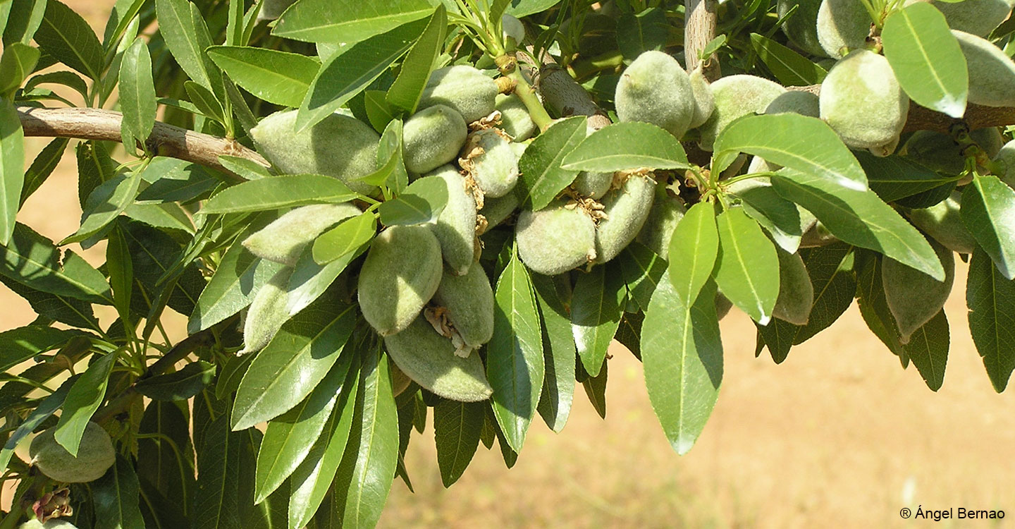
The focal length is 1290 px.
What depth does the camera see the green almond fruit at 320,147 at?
0.395 m
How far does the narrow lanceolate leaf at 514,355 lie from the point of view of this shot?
0.414 m
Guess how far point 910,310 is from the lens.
0.446 m
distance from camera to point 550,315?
0.429 m
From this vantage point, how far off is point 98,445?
0.467 m
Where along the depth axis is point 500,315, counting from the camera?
0.416 m
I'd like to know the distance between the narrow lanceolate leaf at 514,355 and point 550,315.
0.022 m
